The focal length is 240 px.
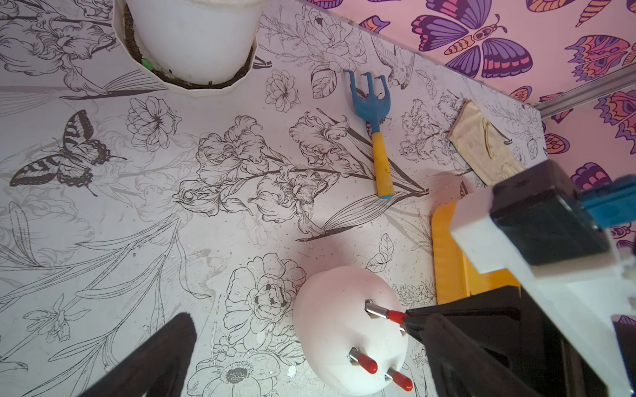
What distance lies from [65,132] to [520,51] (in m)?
0.808

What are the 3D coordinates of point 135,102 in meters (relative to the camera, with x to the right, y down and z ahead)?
(-0.212, -0.105, 0.266)

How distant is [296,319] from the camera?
26.7 centimetres

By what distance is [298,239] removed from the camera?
32.3cm

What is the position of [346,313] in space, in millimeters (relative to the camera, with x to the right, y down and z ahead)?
(26, 100, 223)

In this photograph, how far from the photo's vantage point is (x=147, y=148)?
0.264 meters

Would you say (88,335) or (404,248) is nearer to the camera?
(88,335)

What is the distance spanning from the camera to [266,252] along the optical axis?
30.2 cm

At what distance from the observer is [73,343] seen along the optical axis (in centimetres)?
21.3

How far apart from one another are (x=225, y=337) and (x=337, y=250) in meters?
0.173

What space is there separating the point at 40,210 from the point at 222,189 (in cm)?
16.6

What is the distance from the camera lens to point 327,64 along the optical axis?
0.396 m

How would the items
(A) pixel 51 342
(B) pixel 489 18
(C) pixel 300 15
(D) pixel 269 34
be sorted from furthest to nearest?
(B) pixel 489 18, (C) pixel 300 15, (D) pixel 269 34, (A) pixel 51 342

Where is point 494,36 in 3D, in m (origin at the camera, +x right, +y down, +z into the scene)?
(0.367, -0.316, 0.497)

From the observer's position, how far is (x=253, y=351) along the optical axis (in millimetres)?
277

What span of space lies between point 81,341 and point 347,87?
17.75 inches

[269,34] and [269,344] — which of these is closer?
[269,344]

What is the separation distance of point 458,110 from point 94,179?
0.636m

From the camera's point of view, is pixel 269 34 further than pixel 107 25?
Yes

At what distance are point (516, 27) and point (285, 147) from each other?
0.530 meters

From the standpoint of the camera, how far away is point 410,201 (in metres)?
0.421

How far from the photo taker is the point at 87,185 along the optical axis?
0.774ft

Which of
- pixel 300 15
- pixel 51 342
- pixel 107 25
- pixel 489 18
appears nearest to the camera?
pixel 51 342
